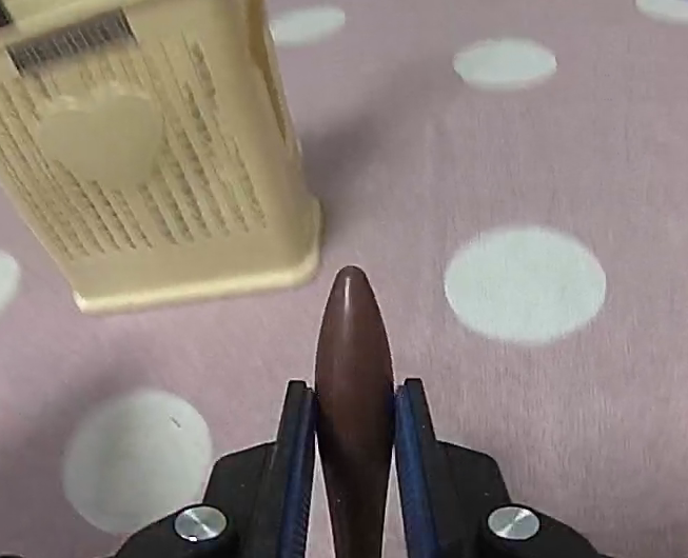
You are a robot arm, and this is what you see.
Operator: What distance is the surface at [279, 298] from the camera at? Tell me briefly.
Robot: The surface at [279, 298] sits 0.308 metres from the camera.
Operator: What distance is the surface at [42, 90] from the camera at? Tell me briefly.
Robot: The surface at [42, 90] sits 0.231 metres from the camera.
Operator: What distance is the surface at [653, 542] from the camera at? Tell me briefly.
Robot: The surface at [653, 542] sits 0.188 metres from the camera.
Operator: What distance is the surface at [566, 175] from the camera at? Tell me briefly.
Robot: The surface at [566, 175] sits 0.326 metres from the camera.
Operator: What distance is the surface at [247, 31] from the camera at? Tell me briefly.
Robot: The surface at [247, 31] sits 0.227 metres from the camera.
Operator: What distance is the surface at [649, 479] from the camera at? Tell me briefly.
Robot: The surface at [649, 479] sits 0.204 metres from the camera.
